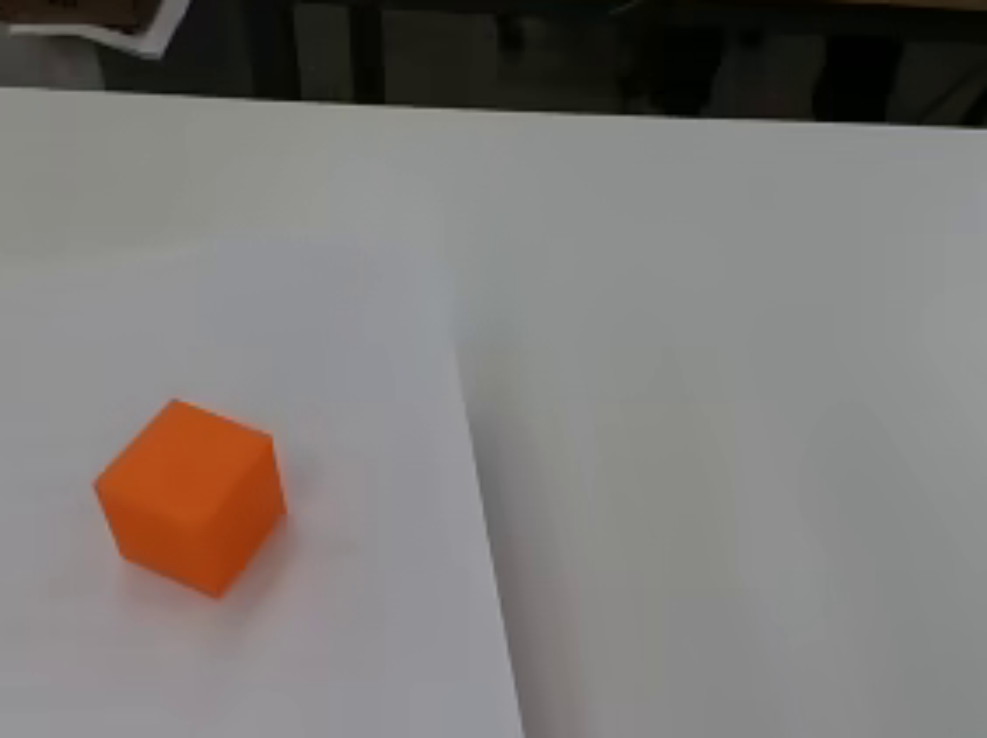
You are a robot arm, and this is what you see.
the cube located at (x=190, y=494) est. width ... 5.6 cm
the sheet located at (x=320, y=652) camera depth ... 33.3 cm
